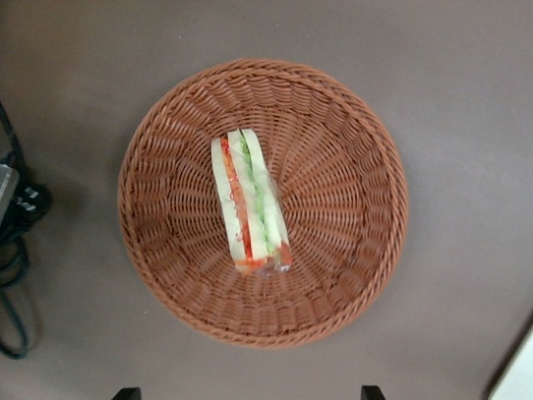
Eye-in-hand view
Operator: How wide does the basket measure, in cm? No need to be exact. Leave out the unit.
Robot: 29
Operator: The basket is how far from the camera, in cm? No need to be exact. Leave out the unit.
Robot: 43
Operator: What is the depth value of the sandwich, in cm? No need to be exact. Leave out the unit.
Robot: 34
